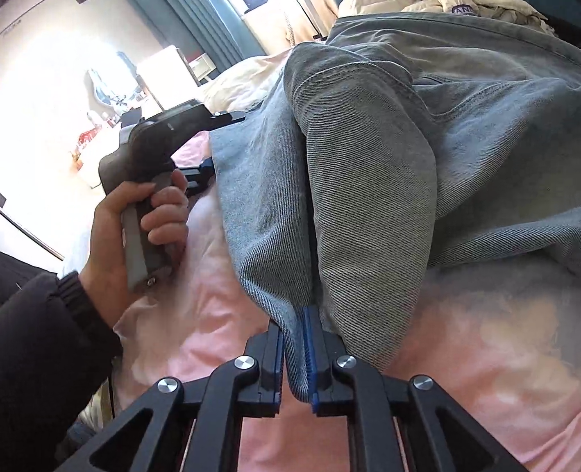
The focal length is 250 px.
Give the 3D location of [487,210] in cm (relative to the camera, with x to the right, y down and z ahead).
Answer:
(12.0, -1.7, 11.8)

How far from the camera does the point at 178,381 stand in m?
0.065

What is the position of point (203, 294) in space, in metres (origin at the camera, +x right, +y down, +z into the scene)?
(-0.073, 0.048, 0.195)

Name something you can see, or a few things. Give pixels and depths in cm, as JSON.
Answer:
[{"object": "pink bed", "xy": [489, 362], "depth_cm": 8.4}, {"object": "jeans", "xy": [386, 169], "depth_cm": 11.0}]

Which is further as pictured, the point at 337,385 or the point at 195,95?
the point at 195,95

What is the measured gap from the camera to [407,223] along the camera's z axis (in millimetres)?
105

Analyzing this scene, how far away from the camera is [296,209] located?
0.136 meters

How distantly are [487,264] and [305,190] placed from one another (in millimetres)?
118

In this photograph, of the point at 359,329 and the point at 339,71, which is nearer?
the point at 359,329

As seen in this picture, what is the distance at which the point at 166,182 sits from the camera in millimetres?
220

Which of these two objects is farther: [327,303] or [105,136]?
[105,136]

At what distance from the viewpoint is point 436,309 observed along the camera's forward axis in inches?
4.55

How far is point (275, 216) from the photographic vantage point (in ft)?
0.453

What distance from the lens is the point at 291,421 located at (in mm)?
114

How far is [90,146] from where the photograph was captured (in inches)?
37.07

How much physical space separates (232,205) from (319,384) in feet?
0.478

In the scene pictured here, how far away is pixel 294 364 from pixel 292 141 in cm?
12.9

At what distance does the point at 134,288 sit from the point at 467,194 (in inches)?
9.82
